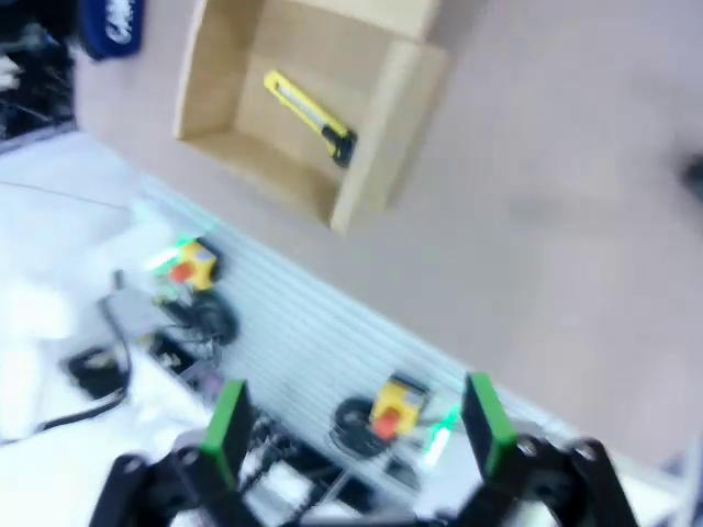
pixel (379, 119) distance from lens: 28.9 centimeters.
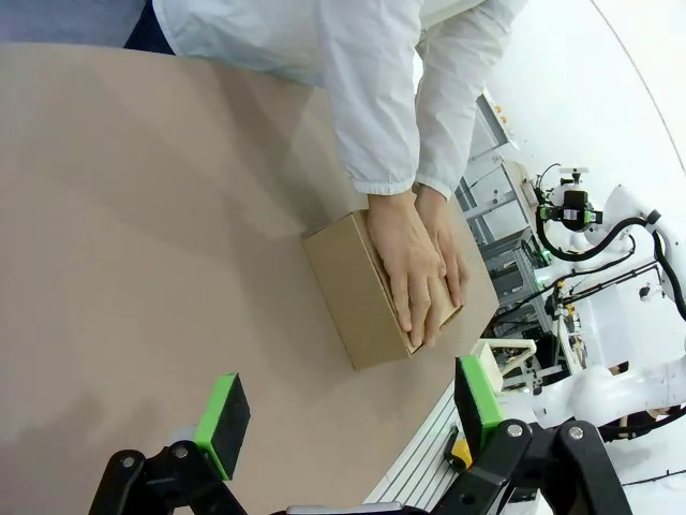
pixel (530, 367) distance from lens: 259.7 centimeters.
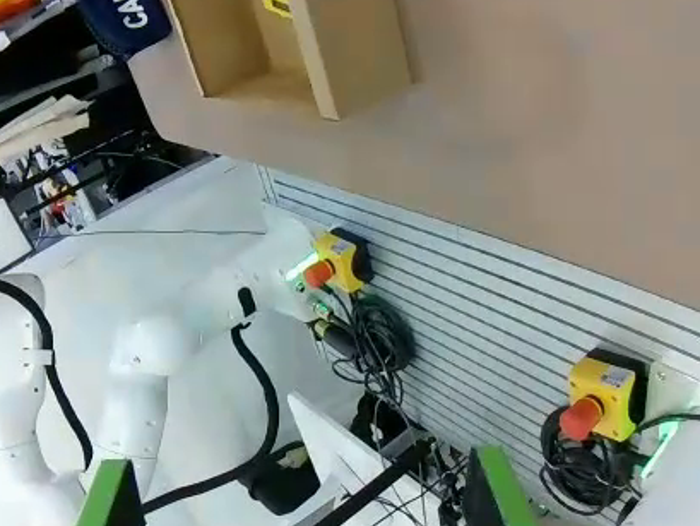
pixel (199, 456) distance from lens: 239.3 centimeters.
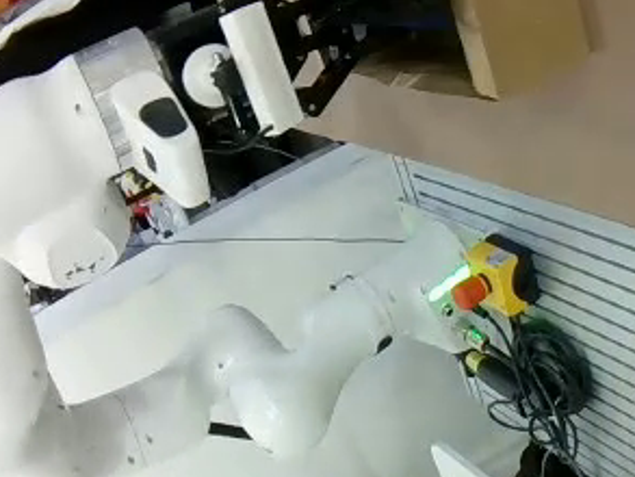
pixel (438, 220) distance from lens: 112.6 centimeters.
